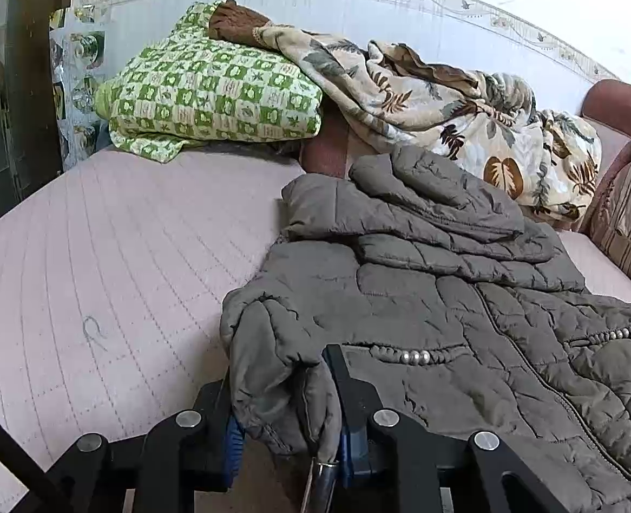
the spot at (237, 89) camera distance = 23.1 inches
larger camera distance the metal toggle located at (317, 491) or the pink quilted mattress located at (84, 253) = the pink quilted mattress
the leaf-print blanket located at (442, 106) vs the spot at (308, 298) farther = the leaf-print blanket located at (442, 106)
